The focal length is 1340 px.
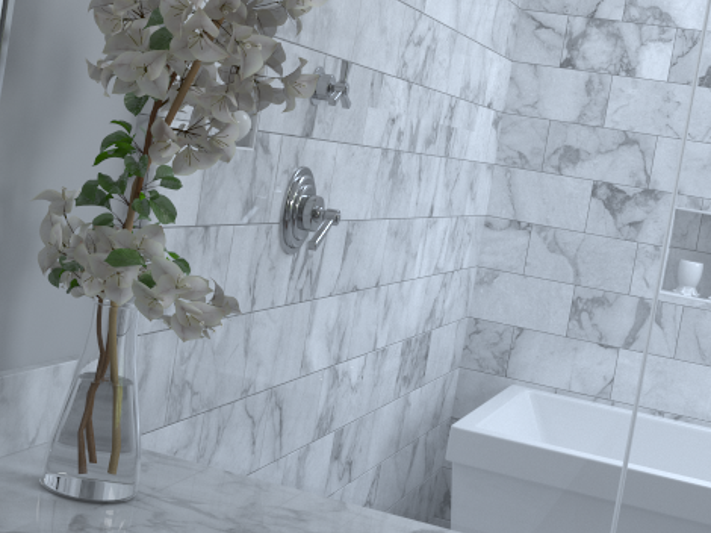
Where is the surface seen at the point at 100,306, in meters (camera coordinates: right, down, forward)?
(-0.30, 0.05, 1.59)

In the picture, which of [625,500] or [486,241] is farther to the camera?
[486,241]

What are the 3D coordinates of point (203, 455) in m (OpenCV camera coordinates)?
(-0.52, 0.64, 4.57)

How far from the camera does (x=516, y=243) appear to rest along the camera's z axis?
6.16 meters

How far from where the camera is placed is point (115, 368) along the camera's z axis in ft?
5.21

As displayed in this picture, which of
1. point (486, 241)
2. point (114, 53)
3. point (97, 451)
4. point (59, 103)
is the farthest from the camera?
point (486, 241)

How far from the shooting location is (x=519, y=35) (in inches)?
257

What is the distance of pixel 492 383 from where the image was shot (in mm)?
5968

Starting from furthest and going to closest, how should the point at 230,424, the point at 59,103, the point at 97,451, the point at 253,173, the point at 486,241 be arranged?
1. the point at 486,241
2. the point at 253,173
3. the point at 230,424
4. the point at 59,103
5. the point at 97,451

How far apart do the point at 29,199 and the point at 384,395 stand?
377 centimetres

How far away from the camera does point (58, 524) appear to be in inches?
58.4

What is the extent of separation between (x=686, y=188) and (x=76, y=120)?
15.1 feet

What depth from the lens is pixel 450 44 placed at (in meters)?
5.91

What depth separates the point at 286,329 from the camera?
16.1ft

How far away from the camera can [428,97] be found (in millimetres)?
5747

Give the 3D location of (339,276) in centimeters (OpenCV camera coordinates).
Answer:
(-6, 4, 515)

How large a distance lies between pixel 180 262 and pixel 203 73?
240 millimetres

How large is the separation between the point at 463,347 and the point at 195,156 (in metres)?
4.59

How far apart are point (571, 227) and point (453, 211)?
568 mm

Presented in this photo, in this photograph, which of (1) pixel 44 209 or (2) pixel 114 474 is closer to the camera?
(2) pixel 114 474

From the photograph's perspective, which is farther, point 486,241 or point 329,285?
point 486,241

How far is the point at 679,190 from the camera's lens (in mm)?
5978

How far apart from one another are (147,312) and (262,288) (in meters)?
3.40
